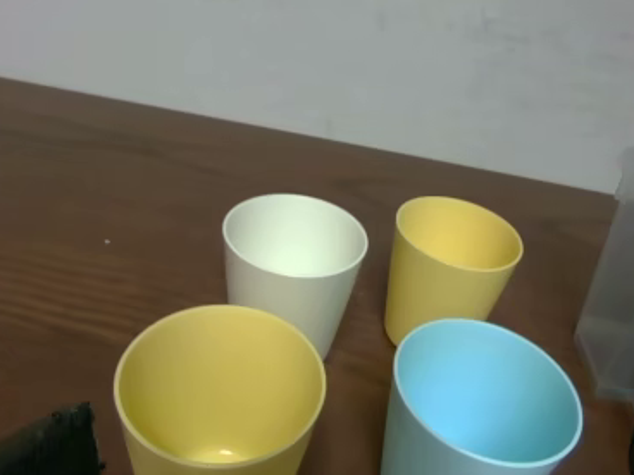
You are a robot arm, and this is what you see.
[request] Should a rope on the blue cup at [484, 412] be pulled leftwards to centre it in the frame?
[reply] Yes.
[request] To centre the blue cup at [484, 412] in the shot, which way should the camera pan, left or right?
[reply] Right.
